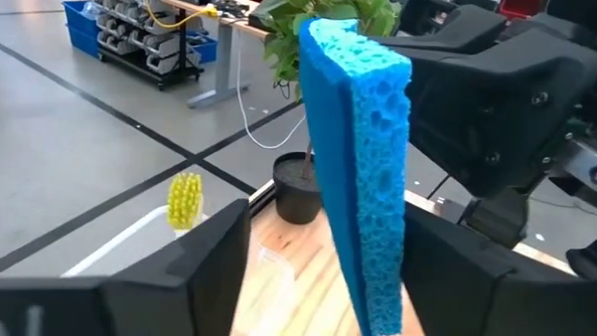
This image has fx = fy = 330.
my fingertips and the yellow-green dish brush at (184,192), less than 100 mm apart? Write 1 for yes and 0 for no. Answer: 0
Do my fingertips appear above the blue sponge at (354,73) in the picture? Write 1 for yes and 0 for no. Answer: 0
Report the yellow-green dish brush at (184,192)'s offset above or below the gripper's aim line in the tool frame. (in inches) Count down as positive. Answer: 4.0
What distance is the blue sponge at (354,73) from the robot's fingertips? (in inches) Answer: 2.2
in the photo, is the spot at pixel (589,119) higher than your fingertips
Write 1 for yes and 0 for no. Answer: 1
